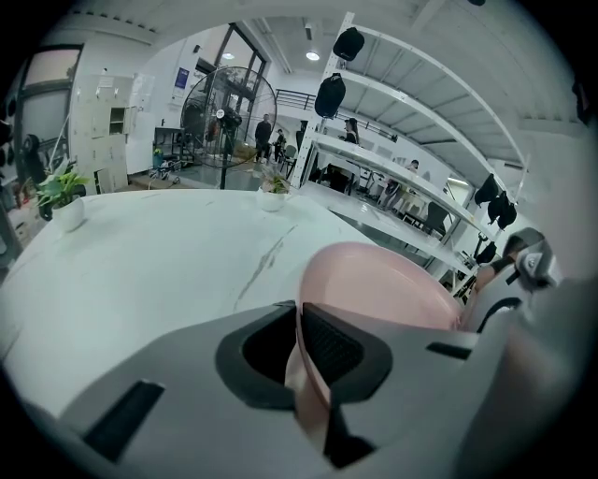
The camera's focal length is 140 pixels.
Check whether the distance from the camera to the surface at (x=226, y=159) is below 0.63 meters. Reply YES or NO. NO
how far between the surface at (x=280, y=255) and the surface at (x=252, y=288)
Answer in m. about 0.065 meters
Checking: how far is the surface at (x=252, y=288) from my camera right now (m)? about 0.135 meters
